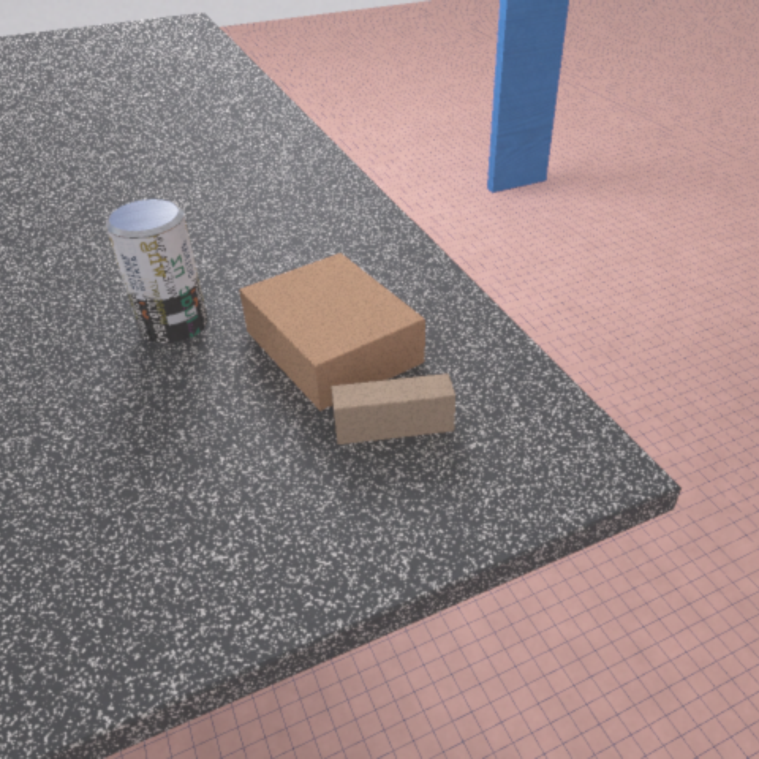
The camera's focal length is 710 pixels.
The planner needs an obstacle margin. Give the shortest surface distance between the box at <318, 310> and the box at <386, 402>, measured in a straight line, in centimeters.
Approximately 1.8 cm

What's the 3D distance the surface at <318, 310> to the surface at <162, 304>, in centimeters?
Approximately 14.4 cm

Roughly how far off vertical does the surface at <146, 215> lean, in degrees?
Approximately 90°

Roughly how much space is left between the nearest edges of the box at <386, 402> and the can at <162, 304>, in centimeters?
Approximately 18.4 cm

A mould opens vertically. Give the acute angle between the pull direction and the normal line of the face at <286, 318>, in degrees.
Approximately 0°

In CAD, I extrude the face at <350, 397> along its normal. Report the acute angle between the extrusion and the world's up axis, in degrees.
Approximately 0°

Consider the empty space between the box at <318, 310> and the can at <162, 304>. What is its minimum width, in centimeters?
Approximately 4.1 cm

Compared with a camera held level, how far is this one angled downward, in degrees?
Approximately 41°

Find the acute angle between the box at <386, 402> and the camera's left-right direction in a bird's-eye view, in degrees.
Approximately 7°

